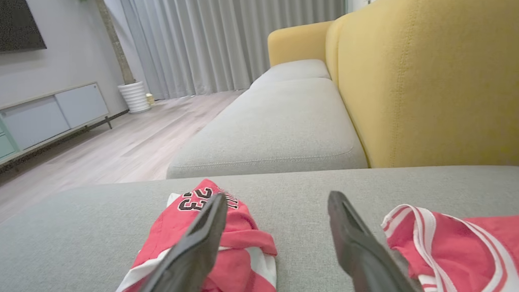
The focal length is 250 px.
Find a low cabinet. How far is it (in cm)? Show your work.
Location: (24, 125)
Opposite edges: (9, 106), (29, 151)
Apparent size = √((29 − 9)² + (151 − 106)²) = 49 px
Real size ≈ 35.5 cm
Depth = focal length × real size / apparent size = 250 × 35.5 / 49 = 181.1 cm
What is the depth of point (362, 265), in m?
0.076
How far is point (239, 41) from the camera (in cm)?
345.3
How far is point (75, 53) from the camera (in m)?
2.719
